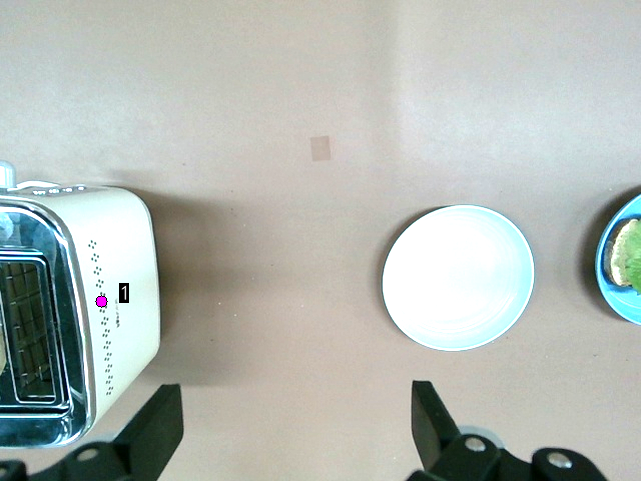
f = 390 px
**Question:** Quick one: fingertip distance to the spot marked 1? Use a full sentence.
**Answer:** The spot marked 1 lies roughly 30.1 centimeters from the fingertips.

